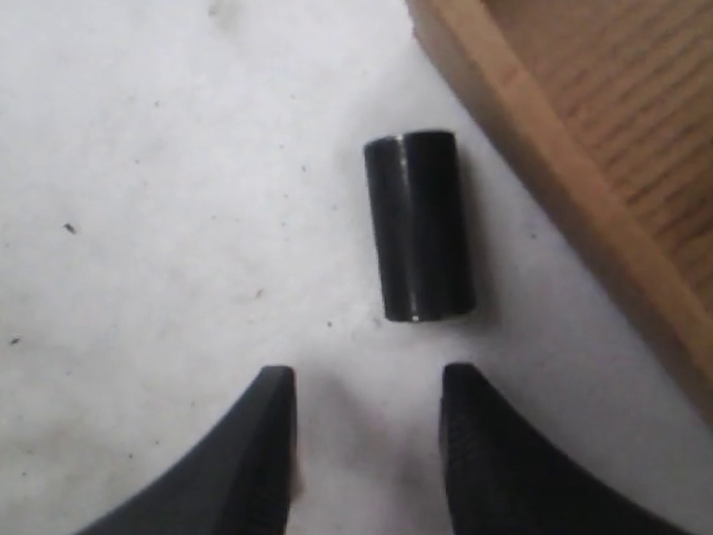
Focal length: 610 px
what depth is the cardboard box located at (x=525, y=124) at
Options: 8.2 centimetres | 3.8 centimetres
=> 8.2 centimetres
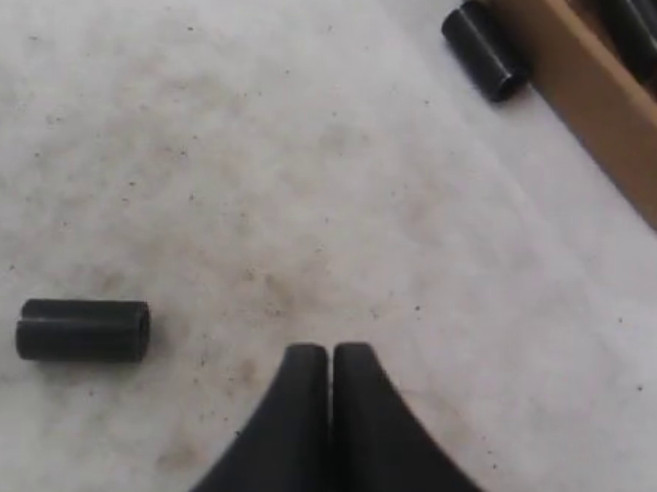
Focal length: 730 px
what depth is the spare sleeve located at (x=483, y=49) at
Options: 24.7 centimetres | 48.6 centimetres
=> 24.7 centimetres
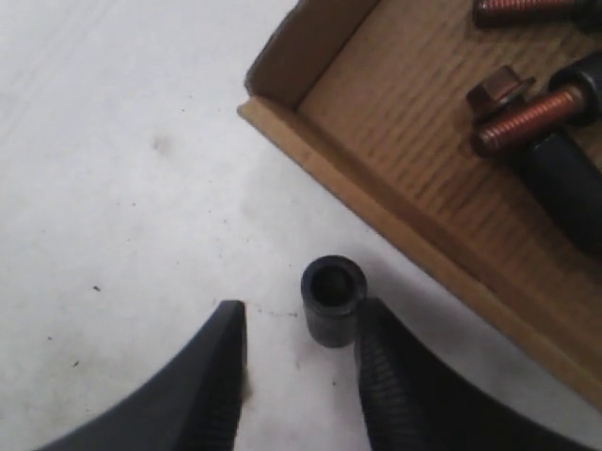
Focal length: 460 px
what depth is the cardboard box located at (x=281, y=66) at
Options: 12.9 centimetres | 6.6 centimetres | 3.4 centimetres
=> 12.9 centimetres
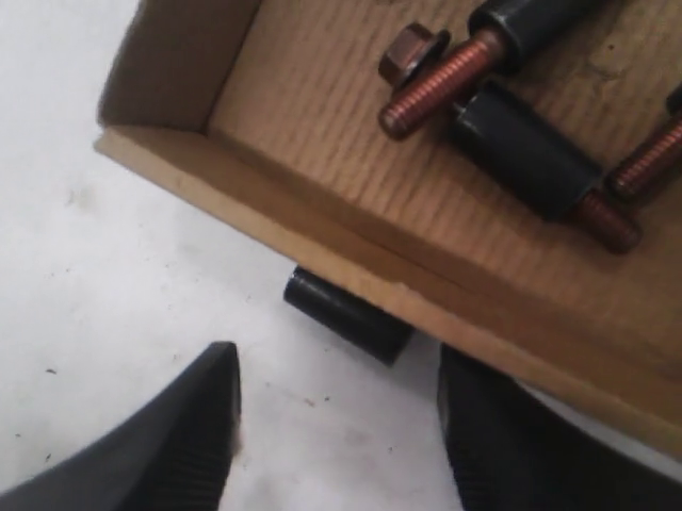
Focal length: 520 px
what depth is the cardboard box located at (x=352, y=249) at
Options: 2.4 centimetres | 12.0 centimetres | 7.0 centimetres | 4.1 centimetres
=> 12.0 centimetres
